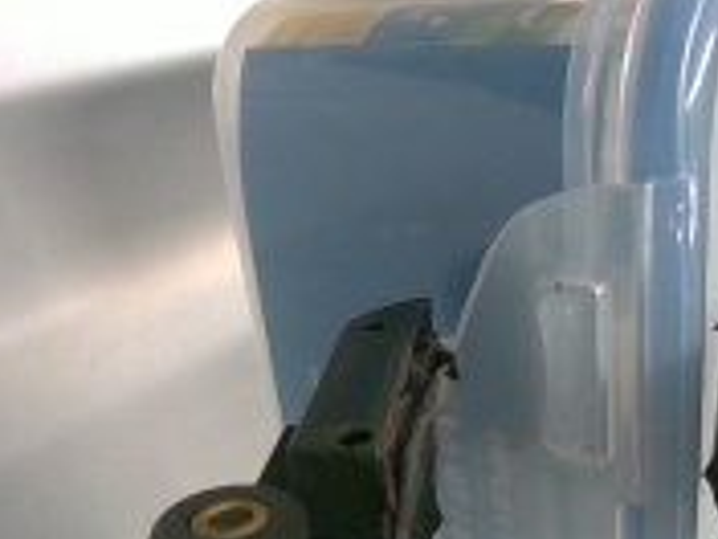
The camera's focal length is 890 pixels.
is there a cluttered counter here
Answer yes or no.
no
Check whether the distance from the camera to the surface at column 626, row 193 is below 200 mm. Answer yes or no.
yes
